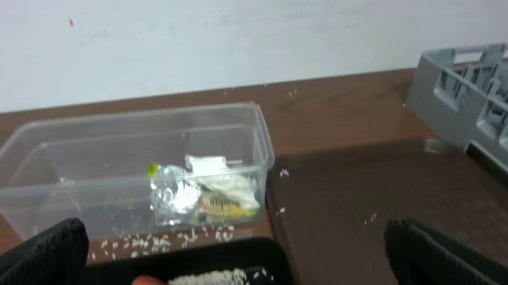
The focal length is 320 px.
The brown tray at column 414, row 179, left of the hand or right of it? right
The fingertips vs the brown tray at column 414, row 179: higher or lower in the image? lower
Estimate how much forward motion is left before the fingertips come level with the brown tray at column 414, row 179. 28.2 cm
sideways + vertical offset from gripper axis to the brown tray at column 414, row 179 right: 24.2 cm / down: 18.8 cm
